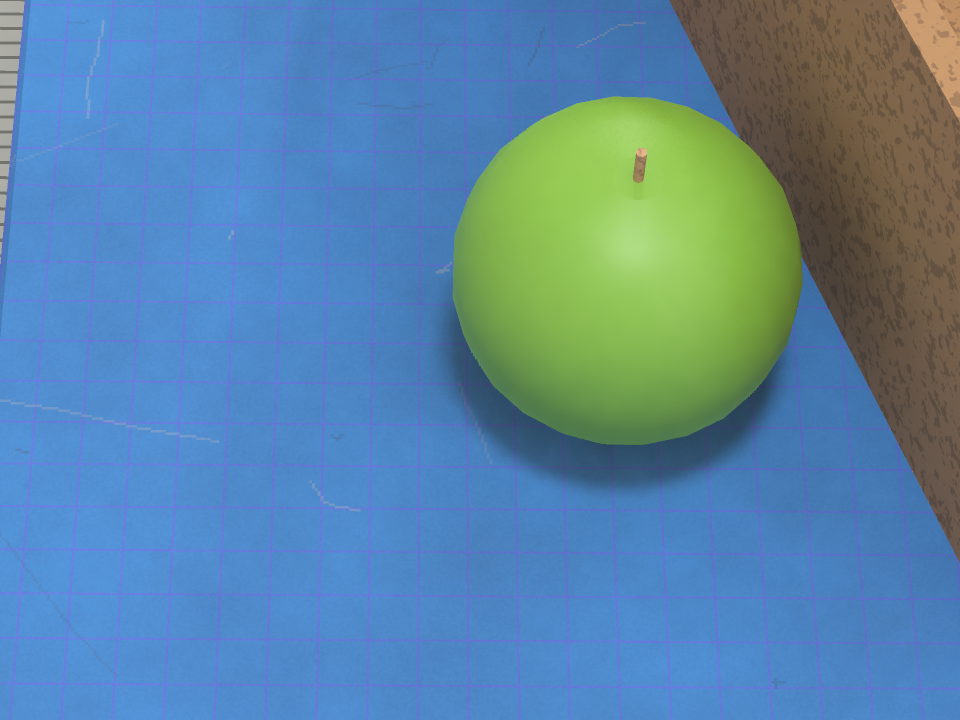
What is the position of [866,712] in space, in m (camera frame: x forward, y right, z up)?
(0.698, 0.090, -0.082)

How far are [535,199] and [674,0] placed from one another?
5.46 inches

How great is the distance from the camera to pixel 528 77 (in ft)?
2.601

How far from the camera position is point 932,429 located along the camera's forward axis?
711 mm

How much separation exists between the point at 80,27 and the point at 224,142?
0.179 feet

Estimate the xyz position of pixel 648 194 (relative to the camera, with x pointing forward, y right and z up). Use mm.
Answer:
(680, 38, 38)

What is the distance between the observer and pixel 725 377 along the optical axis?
2.263ft

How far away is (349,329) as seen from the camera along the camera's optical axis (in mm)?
750

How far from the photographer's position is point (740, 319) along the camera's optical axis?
68.4 centimetres

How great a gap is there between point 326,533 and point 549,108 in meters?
0.140

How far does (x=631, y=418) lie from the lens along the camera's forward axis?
0.692 metres

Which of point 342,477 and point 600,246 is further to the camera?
point 342,477

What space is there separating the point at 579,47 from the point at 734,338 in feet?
0.467

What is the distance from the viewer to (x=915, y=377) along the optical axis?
71.1 cm

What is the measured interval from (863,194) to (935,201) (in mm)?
44

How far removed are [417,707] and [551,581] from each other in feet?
0.151

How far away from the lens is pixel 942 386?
696 millimetres

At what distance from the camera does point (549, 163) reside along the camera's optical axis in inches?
27.12

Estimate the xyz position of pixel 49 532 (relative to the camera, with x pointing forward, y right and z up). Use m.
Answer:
(0.717, -0.103, -0.041)
